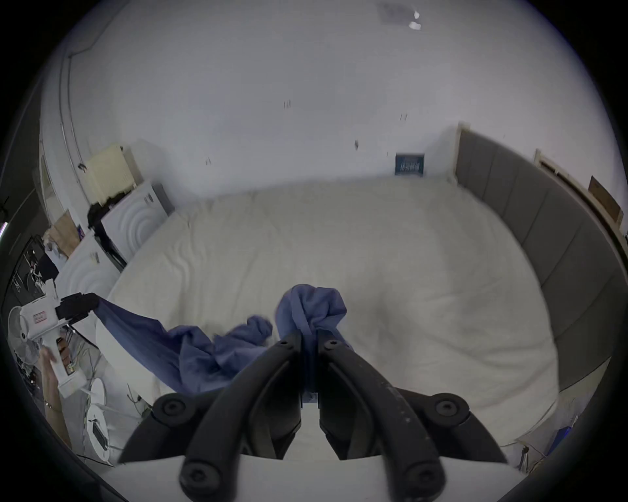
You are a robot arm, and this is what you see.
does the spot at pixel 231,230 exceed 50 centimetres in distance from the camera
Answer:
yes
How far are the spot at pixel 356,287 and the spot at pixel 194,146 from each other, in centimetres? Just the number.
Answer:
134.5
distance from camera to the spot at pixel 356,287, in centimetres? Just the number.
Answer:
46.0
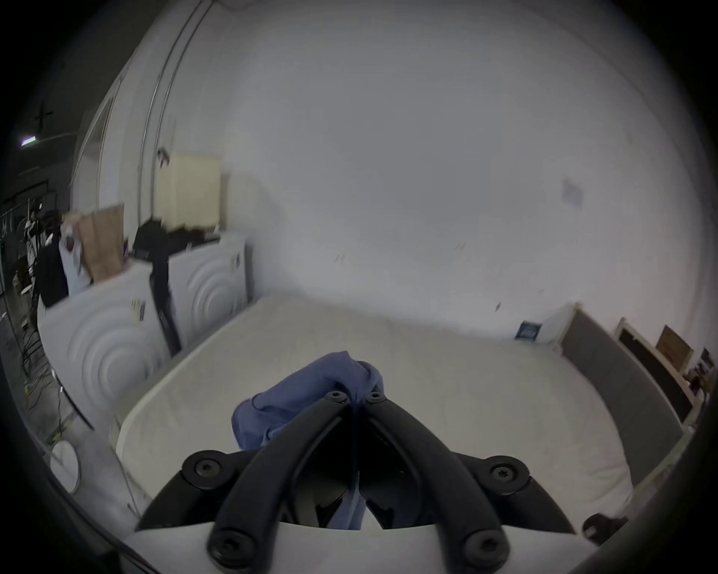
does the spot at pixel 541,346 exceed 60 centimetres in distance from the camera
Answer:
yes
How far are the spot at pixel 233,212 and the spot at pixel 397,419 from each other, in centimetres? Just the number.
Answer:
156.9
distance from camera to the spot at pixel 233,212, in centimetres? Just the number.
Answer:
124.0
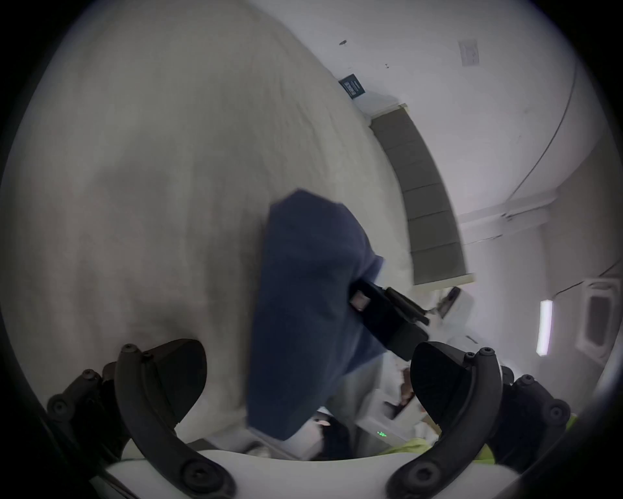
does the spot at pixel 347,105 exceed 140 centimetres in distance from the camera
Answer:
no
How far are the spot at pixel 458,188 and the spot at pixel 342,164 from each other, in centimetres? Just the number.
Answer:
305.3
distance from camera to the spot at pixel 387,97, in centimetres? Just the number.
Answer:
90.2
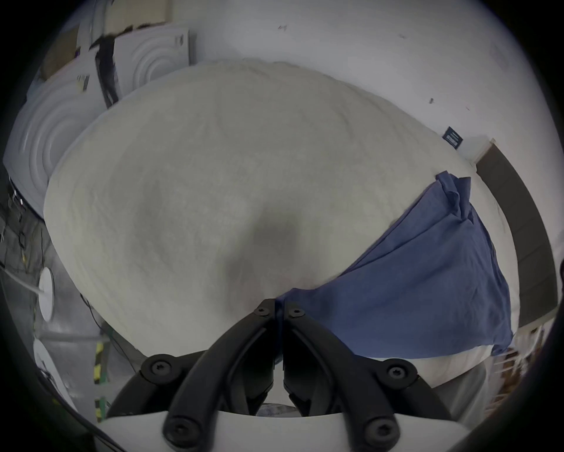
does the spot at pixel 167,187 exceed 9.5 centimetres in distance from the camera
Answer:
yes
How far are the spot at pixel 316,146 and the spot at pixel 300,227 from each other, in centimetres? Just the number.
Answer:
14.4
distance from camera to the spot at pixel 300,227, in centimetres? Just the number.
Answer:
16.8
